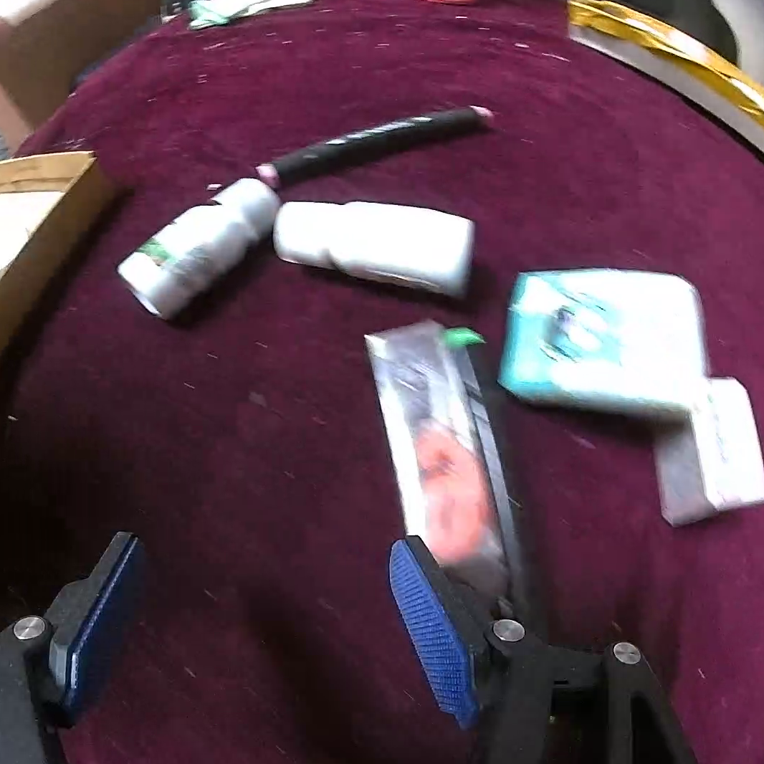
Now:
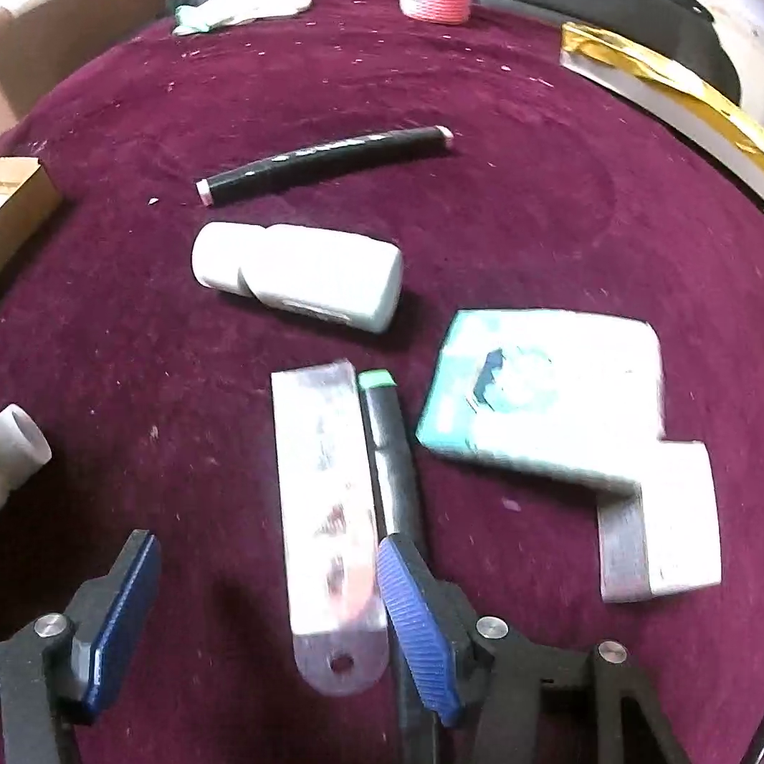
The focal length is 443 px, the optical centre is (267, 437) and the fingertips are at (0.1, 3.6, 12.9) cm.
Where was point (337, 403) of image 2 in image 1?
[430, 359]
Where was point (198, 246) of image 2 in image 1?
[279, 225]
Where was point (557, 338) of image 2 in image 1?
[611, 294]
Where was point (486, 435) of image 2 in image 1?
[565, 379]
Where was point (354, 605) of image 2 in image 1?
[465, 537]
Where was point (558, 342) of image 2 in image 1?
[613, 297]
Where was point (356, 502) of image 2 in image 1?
[459, 445]
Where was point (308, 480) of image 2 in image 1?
[413, 428]
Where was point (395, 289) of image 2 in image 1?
[469, 256]
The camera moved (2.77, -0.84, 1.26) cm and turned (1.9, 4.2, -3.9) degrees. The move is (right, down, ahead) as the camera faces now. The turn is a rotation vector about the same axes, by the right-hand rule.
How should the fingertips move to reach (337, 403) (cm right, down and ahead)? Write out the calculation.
Same point in image 1: (430, 359)
Lens distortion: too large to triangulate
Depth ~ 14.5 cm
Right of the camera = (x - centre x) * depth / focal length = (337 - 267) * 14.5 / 443 = 2.3 cm
Down from the camera = (y - centre y) * depth / focal length = (403 - 437) * 14.5 / 443 = -1.1 cm
From the fingertips = (right, down, depth) - fingertips = (2.3, -1.1, 14.5) - (0.1, 3.6, 12.9) = (2.2, -4.7, 1.6) cm
Would the fingertips close on that exact spot? no
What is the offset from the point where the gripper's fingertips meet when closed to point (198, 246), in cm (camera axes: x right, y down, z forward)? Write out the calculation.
Same point in image 1: (279, 225)
Lens distortion: too large to triangulate
Depth ~ 16.7 cm
Right of the camera ~ -2.8 cm
Down from the camera ~ -7.7 cm
From the fingertips = (right, down, depth) - fingertips = (-2.8, -7.7, 16.7) - (0.1, 3.6, 12.9) = (-2.9, -11.3, 3.8) cm
Would the fingertips close on that exact spot? no
